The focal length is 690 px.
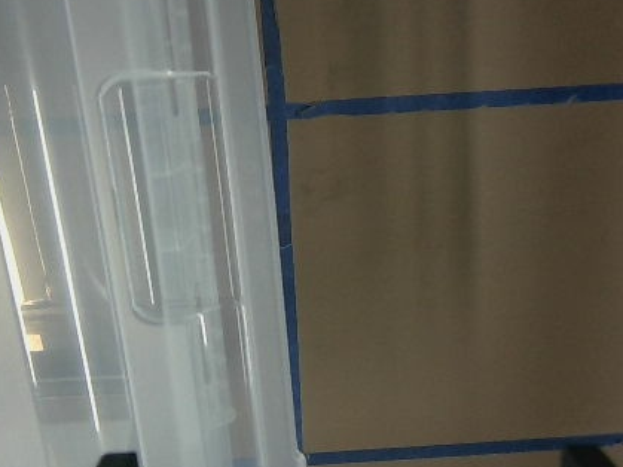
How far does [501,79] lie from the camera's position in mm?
405

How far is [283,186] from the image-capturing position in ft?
1.373

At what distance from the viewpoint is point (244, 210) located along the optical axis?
242mm

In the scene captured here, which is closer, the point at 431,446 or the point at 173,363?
the point at 173,363

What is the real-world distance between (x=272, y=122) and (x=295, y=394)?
0.183 meters

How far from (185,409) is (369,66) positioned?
0.216m

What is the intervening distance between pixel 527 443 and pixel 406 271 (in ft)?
0.516

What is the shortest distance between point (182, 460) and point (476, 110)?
25.3 centimetres

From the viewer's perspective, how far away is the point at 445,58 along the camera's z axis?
39.9 cm

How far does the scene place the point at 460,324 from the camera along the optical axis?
1.490 ft

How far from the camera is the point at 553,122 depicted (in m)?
0.415

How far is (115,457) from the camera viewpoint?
14.3cm

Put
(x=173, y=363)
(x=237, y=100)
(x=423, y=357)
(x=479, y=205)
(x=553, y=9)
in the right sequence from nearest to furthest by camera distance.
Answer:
(x=237, y=100), (x=173, y=363), (x=553, y=9), (x=479, y=205), (x=423, y=357)

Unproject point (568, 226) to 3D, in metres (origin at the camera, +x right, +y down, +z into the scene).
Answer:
(0.161, -0.004, 0.436)

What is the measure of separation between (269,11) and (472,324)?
0.770 feet

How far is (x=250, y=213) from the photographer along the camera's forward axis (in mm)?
243

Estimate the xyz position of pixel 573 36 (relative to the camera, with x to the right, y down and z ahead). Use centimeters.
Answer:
(15.1, -11.4, 40.0)

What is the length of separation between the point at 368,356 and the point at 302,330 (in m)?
0.047

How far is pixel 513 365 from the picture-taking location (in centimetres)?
46.6

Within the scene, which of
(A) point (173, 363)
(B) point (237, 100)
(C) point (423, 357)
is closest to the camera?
(B) point (237, 100)

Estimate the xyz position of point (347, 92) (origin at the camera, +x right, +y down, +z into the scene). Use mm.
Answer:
(21, -82, 403)

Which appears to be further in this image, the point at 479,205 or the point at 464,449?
the point at 464,449
